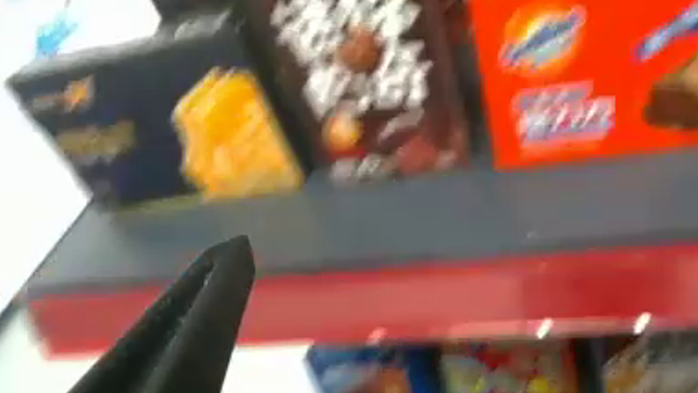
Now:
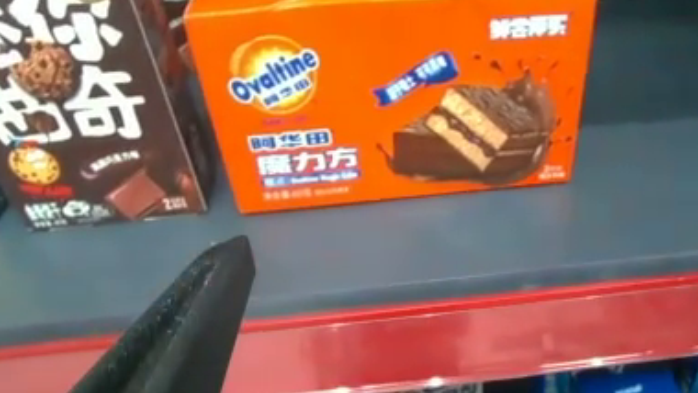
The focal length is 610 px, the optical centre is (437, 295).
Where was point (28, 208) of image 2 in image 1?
[333, 166]
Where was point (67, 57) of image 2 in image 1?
[377, 34]
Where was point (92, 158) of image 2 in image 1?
[385, 121]
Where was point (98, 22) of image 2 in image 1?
[403, 1]
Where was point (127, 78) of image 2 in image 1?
[421, 45]
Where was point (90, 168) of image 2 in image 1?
[383, 130]
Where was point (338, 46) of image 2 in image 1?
[605, 2]
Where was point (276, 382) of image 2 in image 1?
[533, 313]
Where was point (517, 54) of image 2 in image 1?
out of view
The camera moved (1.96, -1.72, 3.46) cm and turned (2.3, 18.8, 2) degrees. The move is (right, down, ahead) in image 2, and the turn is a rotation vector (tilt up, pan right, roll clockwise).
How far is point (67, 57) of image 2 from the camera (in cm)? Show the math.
In image 1: (377, 34)
Lens distortion: small
Without the rotation = (377, 34) rotated by (-2.3, -18.8, -2) degrees = (153, 46)
Shift in x = 153 − 67 = 86 px
Pixels from centre = 153 − 437 = -284 px
Depth = (focal length × move right − pixels from centre × move ahead) ÷ shift = (610 × 1.96 − (-284) × 3.46) ÷ 86 = (1195.6 − (-982.64)) ÷ 86 = 2178.24 ÷ 86 = 25.3 cm
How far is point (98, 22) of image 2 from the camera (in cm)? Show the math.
In image 1: (403, 1)
Lens distortion: small
Without the rotation = (403, 1) rotated by (-2.3, -18.8, -2) degrees = (183, 14)
Shift in x = 183 − 98 = 85 px
Pixels from centre = 183 − 437 = -254 px
Depth = (focal length × move right − pixels from centre × move ahead) ÷ shift = (610 × 1.96 − (-254) × 3.46) ÷ 85 = (1195.6 − (-878.84)) ÷ 85 = 2074.44 ÷ 85 = 24.4 cm
